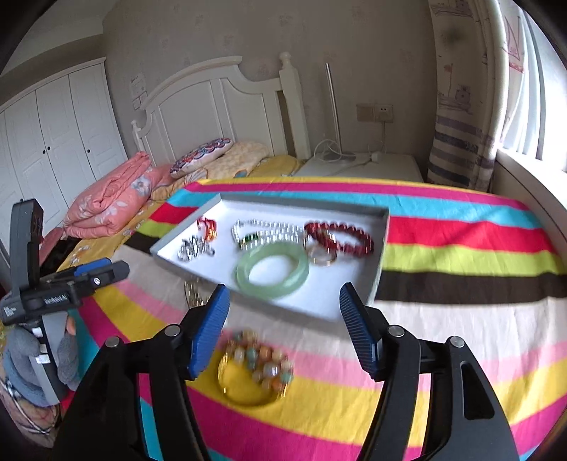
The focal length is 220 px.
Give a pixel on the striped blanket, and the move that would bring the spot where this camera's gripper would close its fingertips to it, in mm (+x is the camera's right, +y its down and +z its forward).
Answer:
[442, 319], offset (142, 40, 20)

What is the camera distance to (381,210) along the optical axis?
0.834 feet

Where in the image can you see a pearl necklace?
(266, 228)

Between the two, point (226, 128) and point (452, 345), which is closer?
point (452, 345)

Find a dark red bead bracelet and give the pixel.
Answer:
(340,237)

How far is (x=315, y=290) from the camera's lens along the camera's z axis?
0.690 ft

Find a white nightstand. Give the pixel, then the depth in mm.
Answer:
(361, 164), 836 mm

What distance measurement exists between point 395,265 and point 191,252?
26.3 centimetres

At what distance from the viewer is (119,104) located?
1398 mm

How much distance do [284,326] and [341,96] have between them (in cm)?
102.8

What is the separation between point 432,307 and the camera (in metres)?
0.16

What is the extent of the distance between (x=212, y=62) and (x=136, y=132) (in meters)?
1.08

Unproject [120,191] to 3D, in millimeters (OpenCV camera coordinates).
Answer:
(-856, -222, 887)

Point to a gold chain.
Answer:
(193, 294)

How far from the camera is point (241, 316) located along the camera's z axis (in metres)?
0.20

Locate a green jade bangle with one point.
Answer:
(271, 269)

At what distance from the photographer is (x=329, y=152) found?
98.4cm

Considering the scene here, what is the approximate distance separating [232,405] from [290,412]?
4.7cm

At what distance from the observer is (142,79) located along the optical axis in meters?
1.16

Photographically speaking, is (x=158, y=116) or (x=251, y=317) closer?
(x=251, y=317)

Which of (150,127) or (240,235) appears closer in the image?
(240,235)

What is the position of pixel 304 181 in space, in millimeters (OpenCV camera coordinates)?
(40, -108, 434)

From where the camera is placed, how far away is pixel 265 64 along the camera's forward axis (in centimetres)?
87.4
